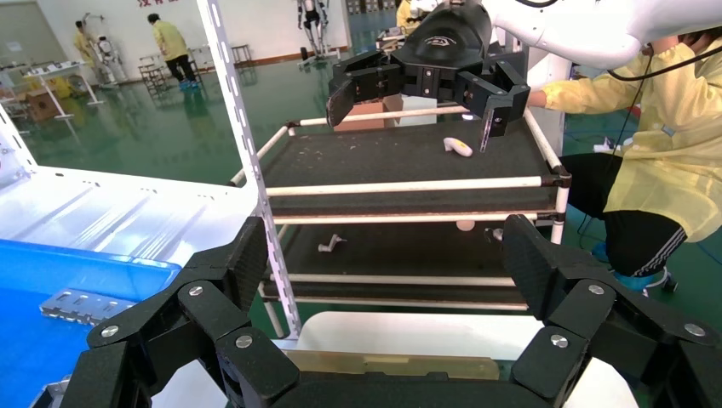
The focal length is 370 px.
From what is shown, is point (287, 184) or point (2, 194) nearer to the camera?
point (2, 194)

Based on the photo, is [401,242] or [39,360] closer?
[39,360]

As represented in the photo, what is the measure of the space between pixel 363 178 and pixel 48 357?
3.261ft

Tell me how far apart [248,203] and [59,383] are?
35.6 centimetres

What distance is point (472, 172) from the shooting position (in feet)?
4.268

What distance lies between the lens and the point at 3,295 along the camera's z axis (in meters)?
0.489

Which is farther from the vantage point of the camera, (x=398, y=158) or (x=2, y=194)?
(x=398, y=158)

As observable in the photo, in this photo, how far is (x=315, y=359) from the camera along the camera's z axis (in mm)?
695

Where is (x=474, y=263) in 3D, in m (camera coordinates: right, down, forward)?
(0.445, 0.219, 1.463)

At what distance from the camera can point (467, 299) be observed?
53.59 inches

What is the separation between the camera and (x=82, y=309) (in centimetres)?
44.8

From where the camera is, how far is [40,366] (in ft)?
1.328

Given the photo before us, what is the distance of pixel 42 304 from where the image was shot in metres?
0.450

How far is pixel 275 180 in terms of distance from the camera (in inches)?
52.34

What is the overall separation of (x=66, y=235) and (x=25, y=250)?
0.525 feet

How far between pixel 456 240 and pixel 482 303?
32.9cm

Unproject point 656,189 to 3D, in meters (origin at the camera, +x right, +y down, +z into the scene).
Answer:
(0.816, -0.054, 1.017)

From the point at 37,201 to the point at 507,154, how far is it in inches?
53.95

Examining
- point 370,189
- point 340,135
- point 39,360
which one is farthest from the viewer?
point 340,135

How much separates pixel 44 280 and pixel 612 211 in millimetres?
1341

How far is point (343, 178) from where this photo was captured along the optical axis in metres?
1.308

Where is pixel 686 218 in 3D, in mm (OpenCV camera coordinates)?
(865, 28, 977)

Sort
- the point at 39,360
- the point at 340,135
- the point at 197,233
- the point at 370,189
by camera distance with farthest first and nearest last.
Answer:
the point at 340,135 → the point at 370,189 → the point at 197,233 → the point at 39,360
